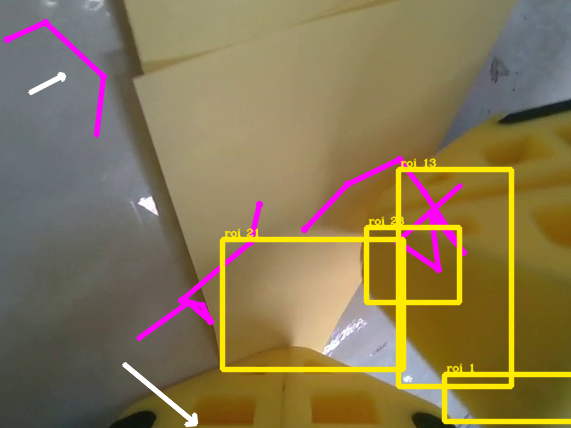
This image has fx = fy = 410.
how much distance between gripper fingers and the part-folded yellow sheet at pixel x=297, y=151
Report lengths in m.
0.051 m
